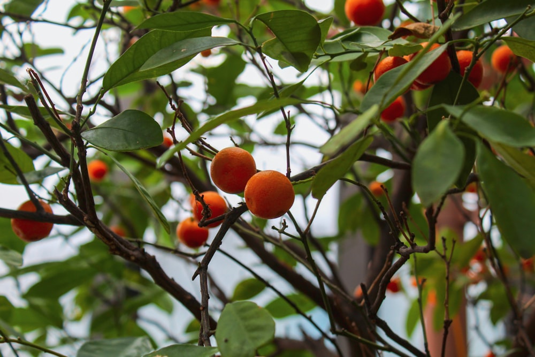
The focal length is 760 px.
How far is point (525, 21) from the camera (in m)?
0.614
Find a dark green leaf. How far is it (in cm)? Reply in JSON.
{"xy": [143, 54], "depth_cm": 61.1}
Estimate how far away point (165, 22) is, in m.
0.611
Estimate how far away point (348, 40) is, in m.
0.670
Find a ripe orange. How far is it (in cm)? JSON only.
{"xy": [269, 194], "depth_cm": 57.5}
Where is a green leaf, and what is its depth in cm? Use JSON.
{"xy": [224, 120], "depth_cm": 48.8}
